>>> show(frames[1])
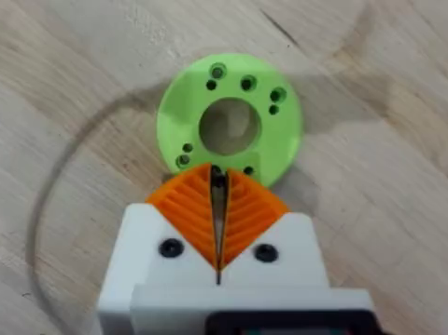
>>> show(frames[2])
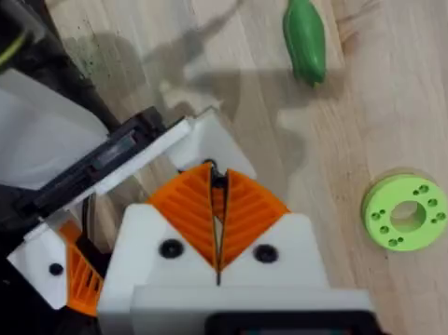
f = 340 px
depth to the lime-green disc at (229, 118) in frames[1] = 8.6 inches
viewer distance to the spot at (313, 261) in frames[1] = 5.3 inches
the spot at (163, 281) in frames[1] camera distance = 4.9 inches
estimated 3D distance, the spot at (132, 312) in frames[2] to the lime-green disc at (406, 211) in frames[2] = 14.9 inches
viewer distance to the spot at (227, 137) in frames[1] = 8.7 inches
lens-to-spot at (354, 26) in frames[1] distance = 8.5 inches
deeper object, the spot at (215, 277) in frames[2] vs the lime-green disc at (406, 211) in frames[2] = the lime-green disc at (406, 211) in frames[2]
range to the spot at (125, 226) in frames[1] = 5.9 inches
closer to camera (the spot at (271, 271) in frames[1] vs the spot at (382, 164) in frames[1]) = the spot at (271, 271) in frames[1]
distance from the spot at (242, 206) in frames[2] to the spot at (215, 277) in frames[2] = 2.0 inches
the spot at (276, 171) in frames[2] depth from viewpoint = 15.6 inches
